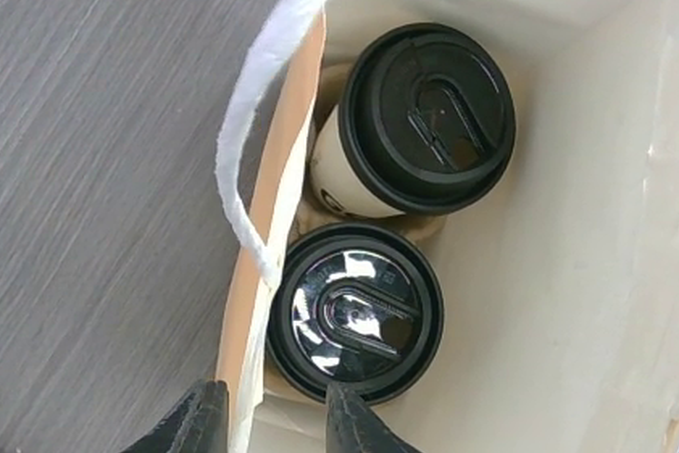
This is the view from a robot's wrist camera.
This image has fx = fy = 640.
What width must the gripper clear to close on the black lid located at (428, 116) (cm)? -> around 8.0 cm
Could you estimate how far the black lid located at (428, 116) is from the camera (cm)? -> around 28.3 cm
